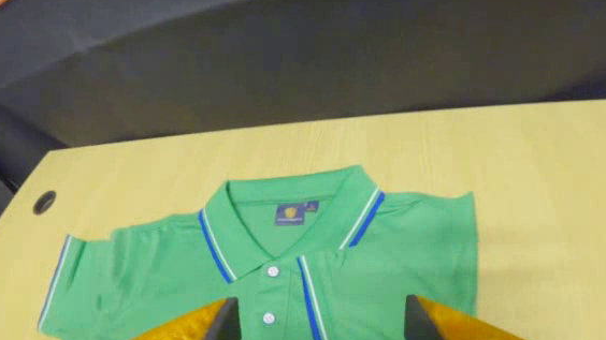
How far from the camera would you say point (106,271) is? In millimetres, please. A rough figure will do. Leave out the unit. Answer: 312
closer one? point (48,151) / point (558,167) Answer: point (558,167)
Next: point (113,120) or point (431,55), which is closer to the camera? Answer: point (431,55)
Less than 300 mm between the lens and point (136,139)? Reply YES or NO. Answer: NO
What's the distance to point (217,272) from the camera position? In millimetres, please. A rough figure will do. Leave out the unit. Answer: 290
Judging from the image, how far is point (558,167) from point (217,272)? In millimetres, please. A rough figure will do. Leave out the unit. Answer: 350
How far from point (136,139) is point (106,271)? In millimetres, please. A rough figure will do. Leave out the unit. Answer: 277
